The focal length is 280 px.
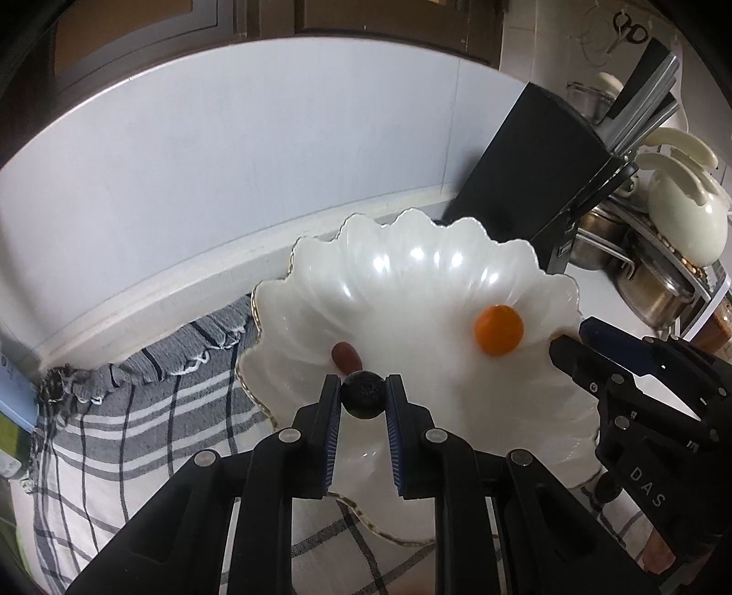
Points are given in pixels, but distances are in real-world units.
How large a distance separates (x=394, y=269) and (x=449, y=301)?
0.06 meters

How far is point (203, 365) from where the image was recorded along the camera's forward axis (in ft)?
0.74

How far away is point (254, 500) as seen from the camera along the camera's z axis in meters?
0.05

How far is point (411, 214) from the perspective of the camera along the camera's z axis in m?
0.27

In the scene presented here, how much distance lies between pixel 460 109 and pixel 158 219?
36.1 centimetres

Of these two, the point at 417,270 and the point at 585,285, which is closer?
the point at 417,270

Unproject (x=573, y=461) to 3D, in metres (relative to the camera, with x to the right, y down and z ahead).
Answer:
(0.134, 0.096, 0.122)

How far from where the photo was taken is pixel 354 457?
6.39 inches

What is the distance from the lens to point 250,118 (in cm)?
18.0

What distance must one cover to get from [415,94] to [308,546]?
41.5 cm

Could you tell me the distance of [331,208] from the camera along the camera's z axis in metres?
0.29

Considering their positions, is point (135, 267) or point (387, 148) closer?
point (135, 267)

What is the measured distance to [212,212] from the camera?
0.720 feet

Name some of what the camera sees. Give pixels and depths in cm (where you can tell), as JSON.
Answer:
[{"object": "small red-brown fruit", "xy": [347, 357], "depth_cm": 21.5}, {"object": "dark round fruit", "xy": [363, 394], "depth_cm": 11.6}, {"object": "grey checked cloth", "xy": [137, 412], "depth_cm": 18.5}, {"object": "orange fruit", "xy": [498, 329], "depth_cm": 21.6}, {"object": "cream holder", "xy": [686, 210]}, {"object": "white scalloped bowl", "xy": [425, 274], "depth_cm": 27.8}]

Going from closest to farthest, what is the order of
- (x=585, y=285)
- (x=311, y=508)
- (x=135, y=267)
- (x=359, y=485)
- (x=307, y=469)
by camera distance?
1. (x=307, y=469)
2. (x=359, y=485)
3. (x=311, y=508)
4. (x=135, y=267)
5. (x=585, y=285)

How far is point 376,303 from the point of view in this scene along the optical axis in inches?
10.36

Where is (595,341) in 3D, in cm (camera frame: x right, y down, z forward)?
(13.5, 1.7, 12.1)
